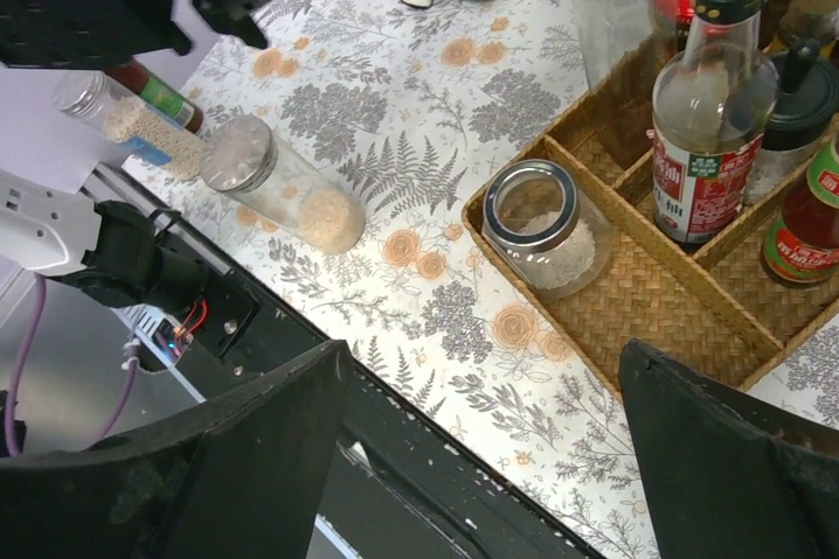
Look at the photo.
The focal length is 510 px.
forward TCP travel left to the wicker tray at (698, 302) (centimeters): 17
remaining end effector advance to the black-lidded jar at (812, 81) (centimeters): 22
